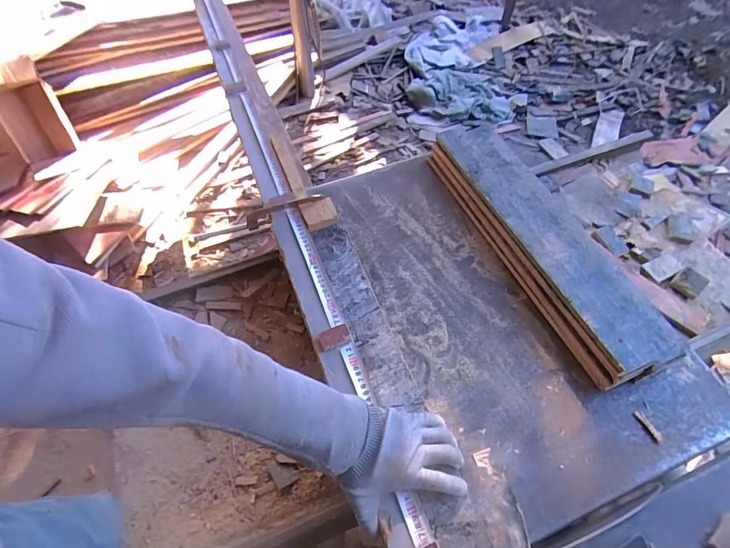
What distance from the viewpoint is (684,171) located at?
6.069 ft

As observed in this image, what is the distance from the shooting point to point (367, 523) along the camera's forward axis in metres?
0.485

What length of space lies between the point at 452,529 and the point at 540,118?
2.166 metres

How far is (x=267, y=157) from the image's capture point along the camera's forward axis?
846 mm

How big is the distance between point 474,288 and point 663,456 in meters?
0.356

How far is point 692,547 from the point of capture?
510 millimetres

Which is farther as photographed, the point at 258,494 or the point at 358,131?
the point at 358,131

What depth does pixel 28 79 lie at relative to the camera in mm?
1499

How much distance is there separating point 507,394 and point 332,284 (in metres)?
0.327

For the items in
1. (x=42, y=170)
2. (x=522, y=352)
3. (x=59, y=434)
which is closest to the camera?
(x=522, y=352)

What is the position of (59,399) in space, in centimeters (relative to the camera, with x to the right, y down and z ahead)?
(-18.6, 7.6, 24.6)

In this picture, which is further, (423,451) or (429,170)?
(429,170)

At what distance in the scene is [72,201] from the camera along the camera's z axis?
167.4 centimetres

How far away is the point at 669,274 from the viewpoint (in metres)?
0.811

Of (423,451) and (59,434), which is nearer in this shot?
(423,451)

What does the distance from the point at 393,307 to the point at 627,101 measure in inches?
91.70

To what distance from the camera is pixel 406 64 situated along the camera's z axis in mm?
2294

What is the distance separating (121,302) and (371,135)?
188.0 centimetres

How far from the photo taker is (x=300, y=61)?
1975mm

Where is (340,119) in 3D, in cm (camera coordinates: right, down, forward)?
(-12.4, -77.1, 202.9)

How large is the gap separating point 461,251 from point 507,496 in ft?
1.353

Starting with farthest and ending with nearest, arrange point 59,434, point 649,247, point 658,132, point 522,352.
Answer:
point 658,132 > point 59,434 > point 649,247 > point 522,352

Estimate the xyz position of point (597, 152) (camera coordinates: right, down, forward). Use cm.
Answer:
(56.4, -29.5, 98.6)
